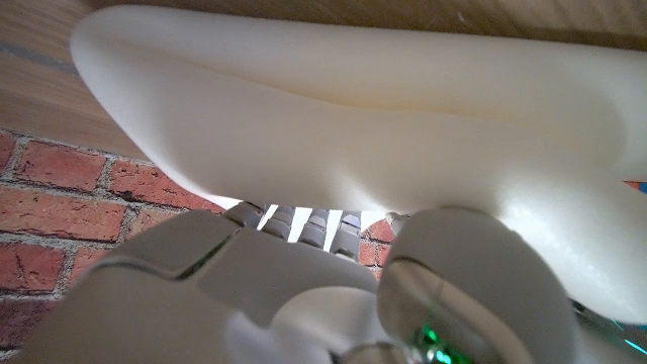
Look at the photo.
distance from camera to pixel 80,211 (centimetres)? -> 35.3 centimetres.
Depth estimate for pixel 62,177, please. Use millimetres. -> 348 millimetres.
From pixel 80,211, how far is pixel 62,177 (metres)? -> 0.054 metres.
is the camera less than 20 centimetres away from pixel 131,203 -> No.
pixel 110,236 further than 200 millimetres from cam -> Yes.
